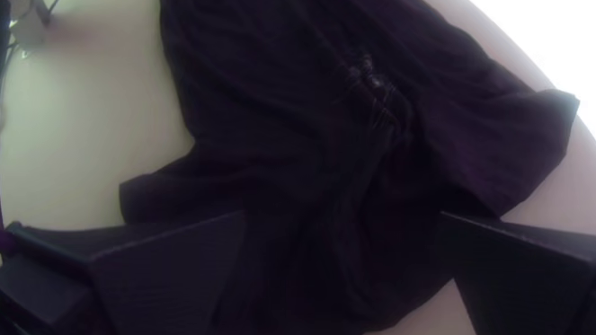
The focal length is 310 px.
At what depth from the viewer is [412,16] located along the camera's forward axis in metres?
0.346

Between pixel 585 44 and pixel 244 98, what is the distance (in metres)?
0.530

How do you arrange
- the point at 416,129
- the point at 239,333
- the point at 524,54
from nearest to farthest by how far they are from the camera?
the point at 239,333
the point at 416,129
the point at 524,54

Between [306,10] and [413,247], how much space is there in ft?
1.003

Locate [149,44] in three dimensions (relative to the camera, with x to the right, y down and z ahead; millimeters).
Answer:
(-190, -146, 331)

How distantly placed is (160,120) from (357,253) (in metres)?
0.226

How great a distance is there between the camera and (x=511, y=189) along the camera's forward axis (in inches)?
9.45

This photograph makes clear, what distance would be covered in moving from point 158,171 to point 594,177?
544 millimetres

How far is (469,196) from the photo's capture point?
0.232 metres

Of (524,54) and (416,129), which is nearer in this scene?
(416,129)

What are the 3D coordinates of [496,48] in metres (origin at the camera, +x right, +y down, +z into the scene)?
(0.290, -0.174, 0.363)

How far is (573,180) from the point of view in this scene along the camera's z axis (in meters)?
0.284

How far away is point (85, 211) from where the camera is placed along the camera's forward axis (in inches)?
9.86

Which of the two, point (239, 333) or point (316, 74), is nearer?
point (239, 333)

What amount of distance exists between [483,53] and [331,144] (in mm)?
233

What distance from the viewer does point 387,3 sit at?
35.5 cm

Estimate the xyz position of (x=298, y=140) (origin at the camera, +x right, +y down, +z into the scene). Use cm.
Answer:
(0.0, -2.5, 28.5)

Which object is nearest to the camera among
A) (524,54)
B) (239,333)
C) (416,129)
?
(239,333)

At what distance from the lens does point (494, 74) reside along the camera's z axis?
305 mm

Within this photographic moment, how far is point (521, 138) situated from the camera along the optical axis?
0.884 ft

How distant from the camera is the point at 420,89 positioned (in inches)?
11.73

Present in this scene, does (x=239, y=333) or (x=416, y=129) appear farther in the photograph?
(x=416, y=129)

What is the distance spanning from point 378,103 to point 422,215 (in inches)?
4.58
